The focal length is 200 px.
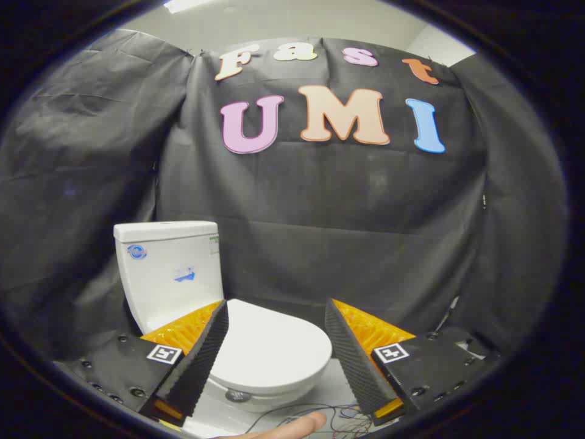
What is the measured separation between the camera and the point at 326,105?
26.59 inches

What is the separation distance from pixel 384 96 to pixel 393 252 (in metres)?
0.769

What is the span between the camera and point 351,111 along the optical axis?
0.663 m

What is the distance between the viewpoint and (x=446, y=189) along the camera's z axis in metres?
0.670

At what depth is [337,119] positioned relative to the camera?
26.79 inches

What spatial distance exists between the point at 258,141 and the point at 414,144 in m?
0.657

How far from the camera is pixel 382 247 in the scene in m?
0.736

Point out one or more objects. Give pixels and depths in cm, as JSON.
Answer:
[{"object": "white tank", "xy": [169, 271], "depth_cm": 47.0}]

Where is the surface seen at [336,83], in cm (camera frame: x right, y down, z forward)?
(20.3, -68.4, 65.9)

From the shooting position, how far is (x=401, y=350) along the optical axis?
0.060 m

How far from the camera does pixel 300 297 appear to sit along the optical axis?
77.0 cm

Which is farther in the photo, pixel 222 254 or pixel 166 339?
pixel 222 254

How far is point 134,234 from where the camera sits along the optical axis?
386 mm

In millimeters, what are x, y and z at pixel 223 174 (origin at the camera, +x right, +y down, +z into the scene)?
(-291, -226, 802)

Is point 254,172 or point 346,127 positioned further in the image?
point 254,172

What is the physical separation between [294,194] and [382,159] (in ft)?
1.290

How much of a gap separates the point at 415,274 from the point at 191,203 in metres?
1.038

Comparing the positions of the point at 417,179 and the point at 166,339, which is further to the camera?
the point at 417,179
